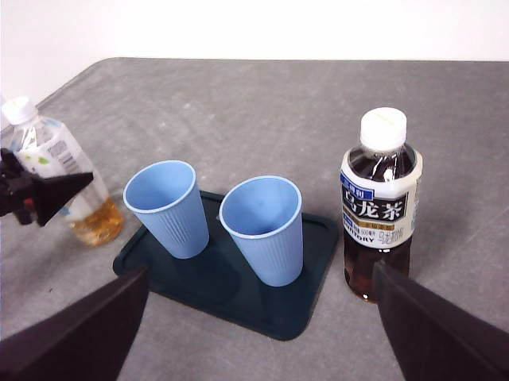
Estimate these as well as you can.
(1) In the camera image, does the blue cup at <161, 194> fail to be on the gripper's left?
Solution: no
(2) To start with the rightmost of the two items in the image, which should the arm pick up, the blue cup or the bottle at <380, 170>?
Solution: the bottle
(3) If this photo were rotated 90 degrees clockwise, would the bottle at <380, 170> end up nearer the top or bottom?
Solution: bottom
